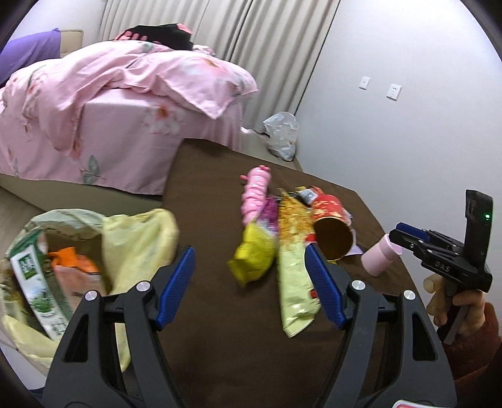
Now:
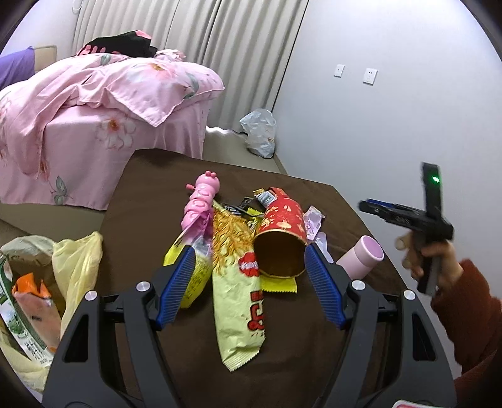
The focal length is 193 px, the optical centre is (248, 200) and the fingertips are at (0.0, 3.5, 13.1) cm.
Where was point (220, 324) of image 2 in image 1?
[286, 293]
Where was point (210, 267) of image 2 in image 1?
[276, 245]
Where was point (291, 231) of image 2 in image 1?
[343, 220]
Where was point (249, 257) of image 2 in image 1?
[311, 237]
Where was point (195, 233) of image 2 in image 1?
[261, 216]
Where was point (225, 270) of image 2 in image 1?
[293, 246]
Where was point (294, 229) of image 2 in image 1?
[344, 218]
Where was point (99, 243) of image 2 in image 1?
[174, 218]
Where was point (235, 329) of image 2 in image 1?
[299, 297]
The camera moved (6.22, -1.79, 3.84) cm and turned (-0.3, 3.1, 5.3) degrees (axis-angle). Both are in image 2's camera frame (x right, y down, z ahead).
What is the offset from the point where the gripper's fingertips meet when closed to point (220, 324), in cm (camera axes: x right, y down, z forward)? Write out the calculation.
In image 1: (286, 293)
Lens distortion: too large to triangulate
Depth ≈ 14.2 cm
Right of the camera ≈ -2.4 cm
Down from the camera ≈ 10.8 cm
From the fingertips = (right, down, depth) - fingertips = (-2.4, 10.8, 14.2) - (0.0, 3.5, 13.1) = (-2.4, 7.3, 1.1) cm
Between the fingers? no
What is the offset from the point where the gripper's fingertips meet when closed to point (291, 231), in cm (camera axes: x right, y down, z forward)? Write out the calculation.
In image 1: (343, 220)
Lens distortion: too large to triangulate
Depth ≈ 18.4 cm
Right of the camera ≈ 4.3 cm
Down from the camera ≈ 3.1 cm
From the fingertips = (right, down, depth) - fingertips = (4.3, 3.1, 18.4) - (0.0, 3.5, 13.1) = (4.3, -0.4, 5.3) cm
Between the fingers? no
